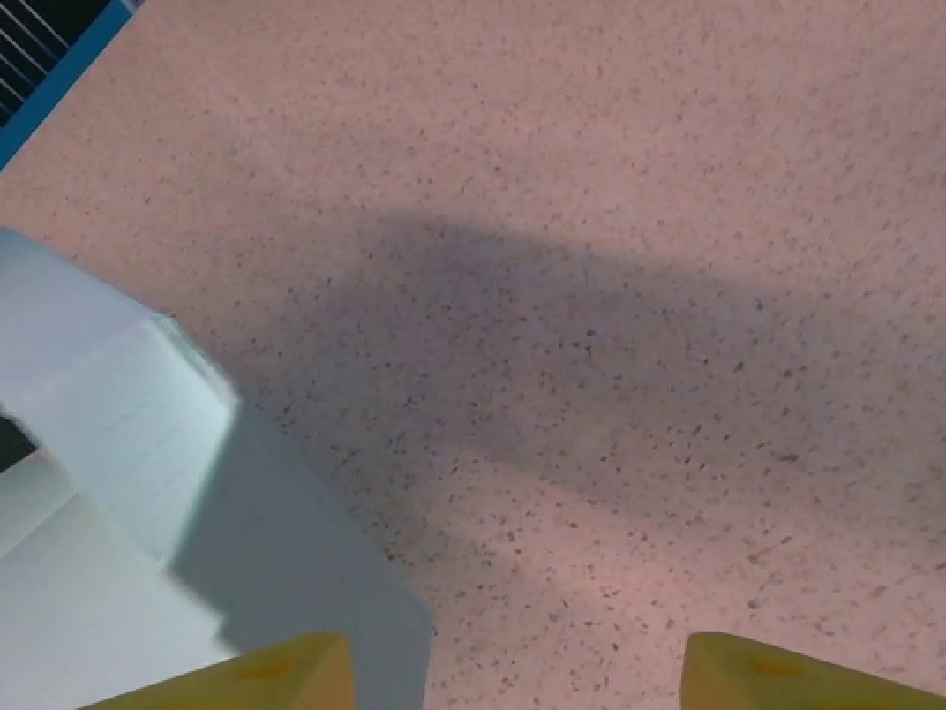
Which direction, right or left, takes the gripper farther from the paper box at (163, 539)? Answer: right
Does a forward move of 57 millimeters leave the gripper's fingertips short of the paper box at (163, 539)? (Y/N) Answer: N
